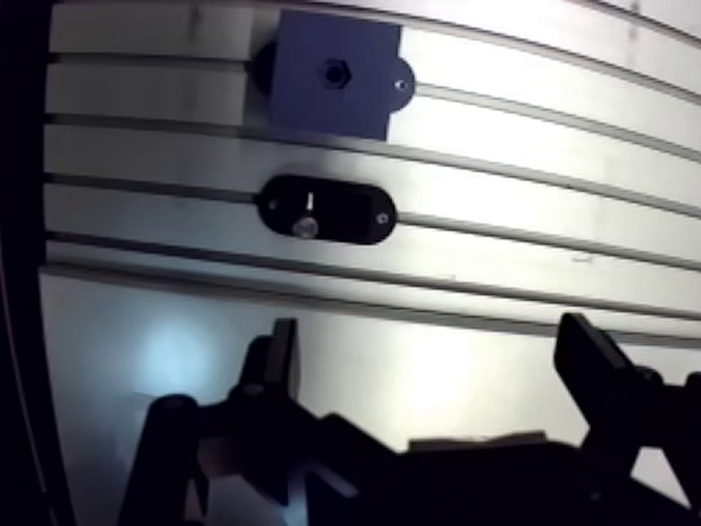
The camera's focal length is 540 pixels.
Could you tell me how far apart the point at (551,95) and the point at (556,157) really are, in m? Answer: Approx. 0.050 m.
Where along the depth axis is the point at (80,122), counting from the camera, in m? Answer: Approx. 0.383 m.
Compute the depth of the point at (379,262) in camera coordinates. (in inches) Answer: Approx. 16.7 in.
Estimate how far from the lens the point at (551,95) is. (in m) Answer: Approx. 0.385 m.
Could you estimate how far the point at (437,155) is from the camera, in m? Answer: Approx. 0.405 m.
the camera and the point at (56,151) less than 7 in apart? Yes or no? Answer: No.
